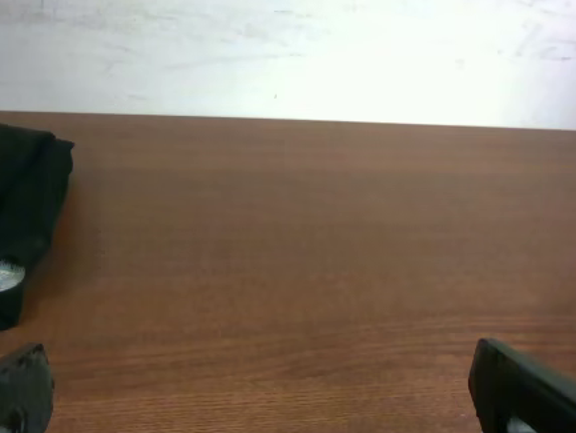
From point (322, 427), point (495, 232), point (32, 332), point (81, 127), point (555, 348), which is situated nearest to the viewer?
point (322, 427)

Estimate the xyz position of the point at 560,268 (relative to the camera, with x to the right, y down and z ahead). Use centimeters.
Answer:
(25.6, 4.9, 41.9)

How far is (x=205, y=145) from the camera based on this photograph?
0.532 m

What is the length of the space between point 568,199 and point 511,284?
0.719 feet

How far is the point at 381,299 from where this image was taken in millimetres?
353

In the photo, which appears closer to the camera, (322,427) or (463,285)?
(322,427)

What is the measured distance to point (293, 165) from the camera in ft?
1.696

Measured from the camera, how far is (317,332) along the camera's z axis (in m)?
0.315

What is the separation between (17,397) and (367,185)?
449 mm

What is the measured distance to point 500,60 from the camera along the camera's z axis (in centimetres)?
64.6

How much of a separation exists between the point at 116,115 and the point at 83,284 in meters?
0.323

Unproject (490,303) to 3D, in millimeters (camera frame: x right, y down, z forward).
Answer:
(167, 72, 367)

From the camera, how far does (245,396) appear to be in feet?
0.872

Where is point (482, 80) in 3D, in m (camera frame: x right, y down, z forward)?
(0.290, -0.204, 0.658)

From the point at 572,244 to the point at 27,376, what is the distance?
506 mm

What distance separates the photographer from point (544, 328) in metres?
0.351

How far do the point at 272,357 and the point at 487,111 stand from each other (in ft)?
1.877

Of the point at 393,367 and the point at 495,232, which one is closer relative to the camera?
the point at 393,367

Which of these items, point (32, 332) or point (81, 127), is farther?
point (81, 127)

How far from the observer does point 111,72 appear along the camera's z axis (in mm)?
547

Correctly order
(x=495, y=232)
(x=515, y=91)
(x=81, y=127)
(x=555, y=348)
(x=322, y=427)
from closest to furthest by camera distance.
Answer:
(x=322, y=427) < (x=555, y=348) < (x=495, y=232) < (x=81, y=127) < (x=515, y=91)

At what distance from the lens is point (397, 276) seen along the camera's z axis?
1.239 ft

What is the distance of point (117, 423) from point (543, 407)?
23.4cm
